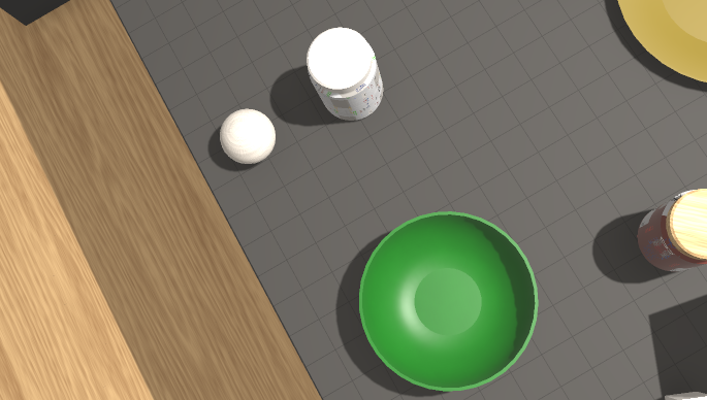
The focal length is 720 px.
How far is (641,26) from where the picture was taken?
726 millimetres

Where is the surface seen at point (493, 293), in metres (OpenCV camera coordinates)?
(0.139, 0.093, 0.708)

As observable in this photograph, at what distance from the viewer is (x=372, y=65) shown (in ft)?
2.25

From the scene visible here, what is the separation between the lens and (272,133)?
74.0 cm

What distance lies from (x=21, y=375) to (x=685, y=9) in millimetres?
1520

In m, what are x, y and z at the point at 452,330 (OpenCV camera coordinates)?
(0.099, 0.130, 0.710)

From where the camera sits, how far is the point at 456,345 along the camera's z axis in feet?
2.31

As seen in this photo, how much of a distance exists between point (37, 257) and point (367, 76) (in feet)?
4.12

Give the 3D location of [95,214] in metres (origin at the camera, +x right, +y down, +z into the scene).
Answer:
(-0.589, 0.034, 1.670)

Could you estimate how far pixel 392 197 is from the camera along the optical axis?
746 mm

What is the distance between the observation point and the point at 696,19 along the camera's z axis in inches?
28.81

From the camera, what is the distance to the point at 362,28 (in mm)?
784

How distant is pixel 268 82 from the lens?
2.582 ft

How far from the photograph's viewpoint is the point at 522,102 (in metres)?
0.74

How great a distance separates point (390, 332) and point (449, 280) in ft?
0.26
